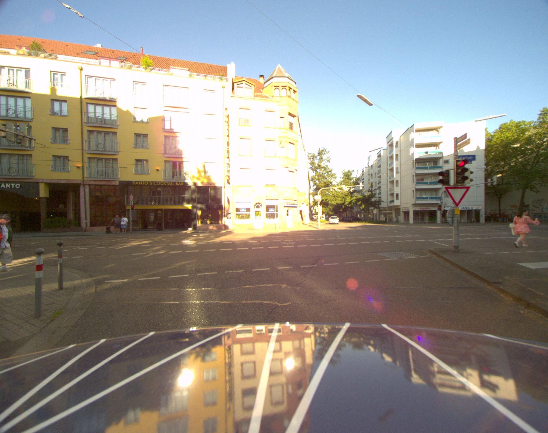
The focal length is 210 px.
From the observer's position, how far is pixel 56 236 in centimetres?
1867

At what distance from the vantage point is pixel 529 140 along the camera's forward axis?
3579cm

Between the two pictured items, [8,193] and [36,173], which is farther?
[8,193]

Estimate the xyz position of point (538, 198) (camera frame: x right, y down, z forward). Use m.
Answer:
(52.08, -3.46, 39.98)

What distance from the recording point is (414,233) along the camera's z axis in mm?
17337

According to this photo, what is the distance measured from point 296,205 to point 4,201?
3243 cm

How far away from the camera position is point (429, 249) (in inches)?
357

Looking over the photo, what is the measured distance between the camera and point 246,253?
352 inches

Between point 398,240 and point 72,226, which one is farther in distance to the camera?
point 72,226

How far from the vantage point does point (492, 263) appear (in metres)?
6.00

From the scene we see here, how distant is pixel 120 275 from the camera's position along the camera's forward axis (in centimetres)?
603

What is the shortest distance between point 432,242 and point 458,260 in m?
6.09

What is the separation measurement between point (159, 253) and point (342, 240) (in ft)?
31.6

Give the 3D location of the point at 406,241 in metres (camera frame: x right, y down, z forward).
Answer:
(7.78, 1.44, 12.06)

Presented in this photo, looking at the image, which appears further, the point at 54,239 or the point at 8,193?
the point at 8,193

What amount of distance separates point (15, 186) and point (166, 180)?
42.8 ft

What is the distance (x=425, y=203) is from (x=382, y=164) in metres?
18.0

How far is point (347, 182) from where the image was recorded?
7020 centimetres

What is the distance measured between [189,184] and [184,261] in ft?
56.9

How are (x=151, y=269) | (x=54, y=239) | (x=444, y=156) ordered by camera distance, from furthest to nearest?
1. (x=444, y=156)
2. (x=54, y=239)
3. (x=151, y=269)

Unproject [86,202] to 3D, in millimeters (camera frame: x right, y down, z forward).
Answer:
(-18848, -1395, 21365)

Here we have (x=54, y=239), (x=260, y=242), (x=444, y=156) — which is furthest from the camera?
(x=444, y=156)

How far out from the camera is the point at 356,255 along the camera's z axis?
8096mm
